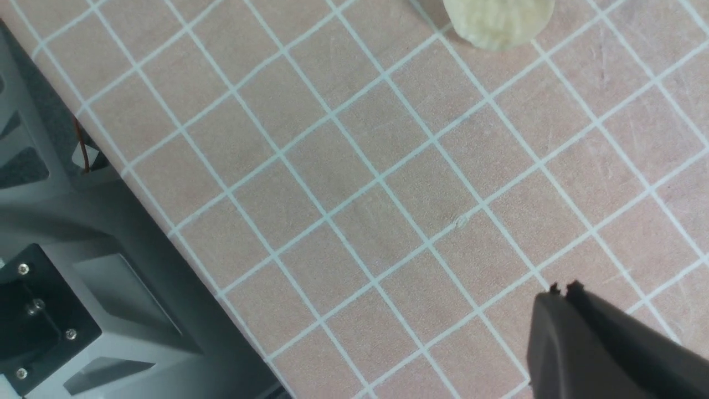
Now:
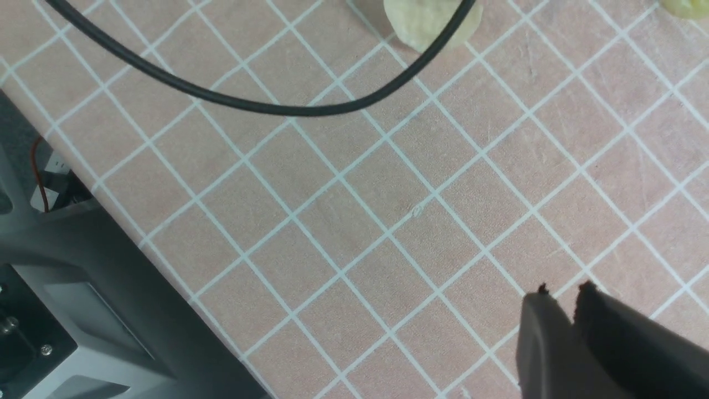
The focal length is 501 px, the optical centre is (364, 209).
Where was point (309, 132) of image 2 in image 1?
[350, 129]
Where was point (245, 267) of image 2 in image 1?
[275, 267]
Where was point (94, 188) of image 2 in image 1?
[123, 173]
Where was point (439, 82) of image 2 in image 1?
[497, 82]
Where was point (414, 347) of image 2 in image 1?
[447, 367]
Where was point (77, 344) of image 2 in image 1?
[102, 331]
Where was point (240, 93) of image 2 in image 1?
[279, 81]
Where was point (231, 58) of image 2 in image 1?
[271, 43]
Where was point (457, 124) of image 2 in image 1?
[513, 130]
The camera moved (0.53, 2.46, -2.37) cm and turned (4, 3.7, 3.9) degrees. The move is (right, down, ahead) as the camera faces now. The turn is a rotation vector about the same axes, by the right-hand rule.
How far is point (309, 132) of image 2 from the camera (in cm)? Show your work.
In image 1: (350, 129)
Lens distortion: small
Without the rotation = (350, 129) rotated by (-4, -3.7, -3.9) degrees = (314, 166)
Disparity in y = 166 - 132 = 34 px
Pixels from centre = 166 - 209 = -43 px
Depth = (focal length * move down - pixels from centre * move ahead) / disparity = (501 * 2.46 - (-43) * (-2.37)) / 34 = (1232.46 - 101.91) / 34 = 1130.55 / 34 = 33.3 cm
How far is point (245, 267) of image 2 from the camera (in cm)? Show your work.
In image 1: (275, 267)
Lens distortion: small
Without the rotation = (275, 267) rotated by (-4, -3.7, -3.9) degrees = (246, 311)
Disparity in y = 311 - 267 = 44 px
Pixels from centre = 311 - 209 = 102 px
Depth = (focal length * move down - pixels from centre * move ahead) / disparity = (501 * 2.46 - 102 * (-2.37)) / 44 = (1232.46 - (-241.74)) / 44 = 1474.2 / 44 = 33.5 cm
